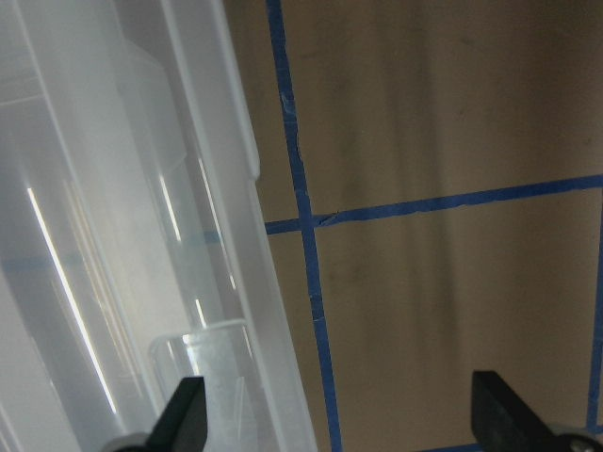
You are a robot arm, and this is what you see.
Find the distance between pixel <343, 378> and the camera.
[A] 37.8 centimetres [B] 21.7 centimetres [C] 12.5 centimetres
[A]
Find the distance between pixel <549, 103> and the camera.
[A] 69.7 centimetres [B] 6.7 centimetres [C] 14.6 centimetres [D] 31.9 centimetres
[D]
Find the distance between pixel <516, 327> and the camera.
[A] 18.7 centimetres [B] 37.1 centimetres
[B]
